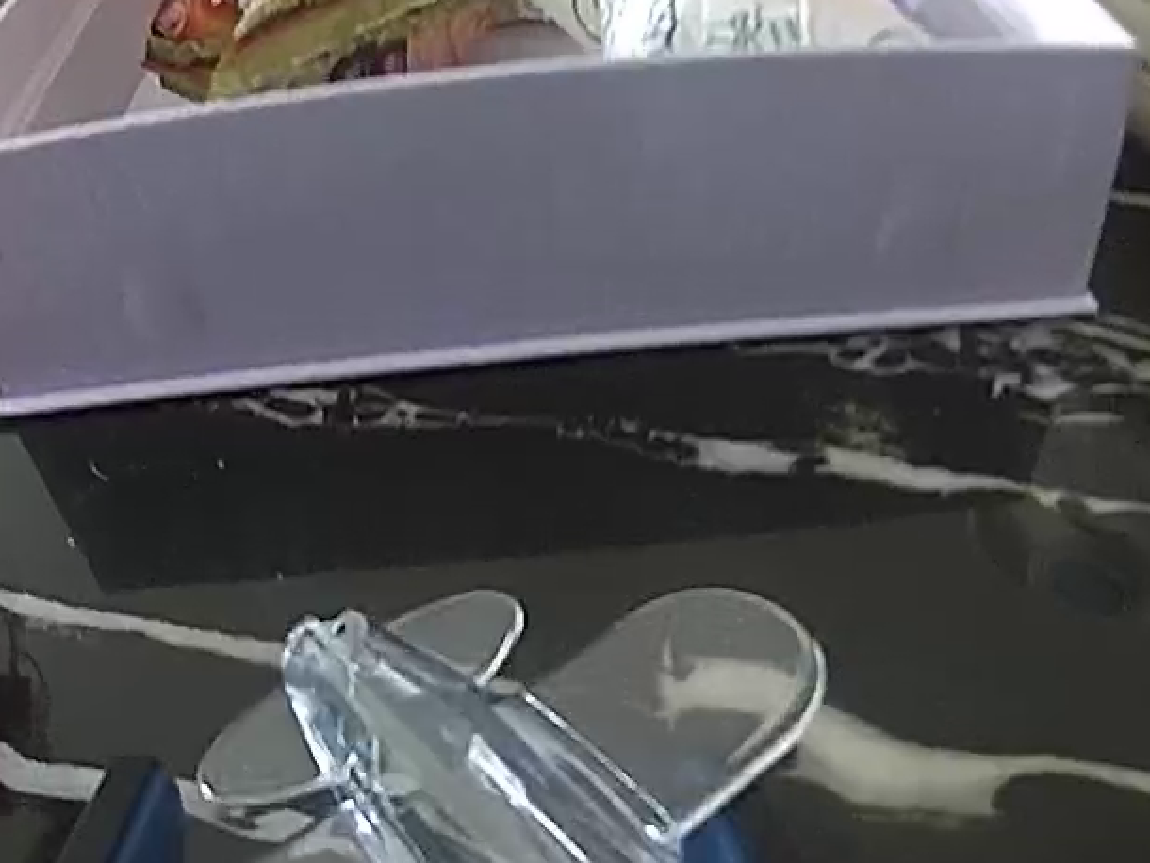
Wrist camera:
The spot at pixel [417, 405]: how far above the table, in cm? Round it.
0
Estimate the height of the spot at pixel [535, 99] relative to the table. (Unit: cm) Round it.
5
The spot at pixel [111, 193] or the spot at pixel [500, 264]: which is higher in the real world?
spot at pixel [111, 193]
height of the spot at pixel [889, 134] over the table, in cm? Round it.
4
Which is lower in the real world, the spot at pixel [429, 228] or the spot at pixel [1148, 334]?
spot at pixel [1148, 334]
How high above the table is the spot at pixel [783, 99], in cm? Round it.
5
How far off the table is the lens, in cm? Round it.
14
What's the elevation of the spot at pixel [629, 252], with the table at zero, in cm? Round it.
2
